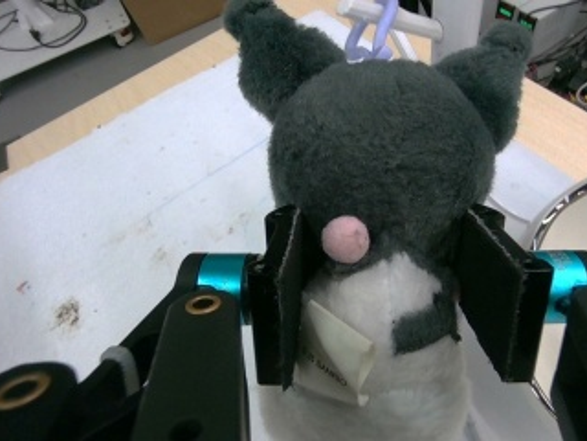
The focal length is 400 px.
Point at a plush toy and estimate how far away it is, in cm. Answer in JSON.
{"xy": [391, 129], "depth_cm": 8.7}
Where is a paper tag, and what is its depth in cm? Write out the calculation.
Location: (334, 362)
Edge pixels: (329, 395), (341, 320)
Span in pixels = √((341 − 329)² + (395 − 320)²) = 76 px
True span ≈ 1.7 cm
Depth = focal length × true span ÷ span in pixels = 400 × 1.7 ÷ 76 = 8.9 cm
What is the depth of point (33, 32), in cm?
156.9
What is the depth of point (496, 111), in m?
0.103
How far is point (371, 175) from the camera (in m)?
0.087
